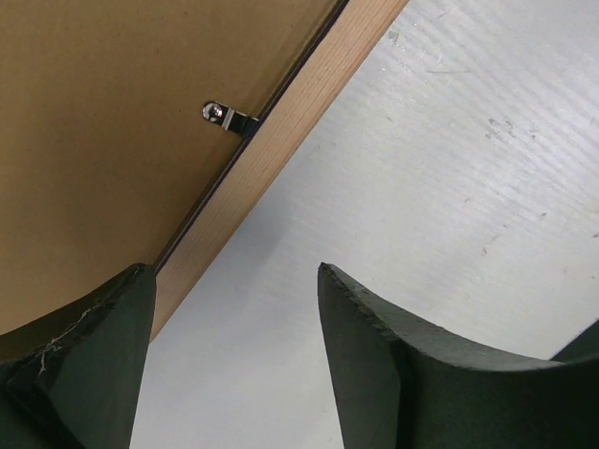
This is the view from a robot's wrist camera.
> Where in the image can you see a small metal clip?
227,118
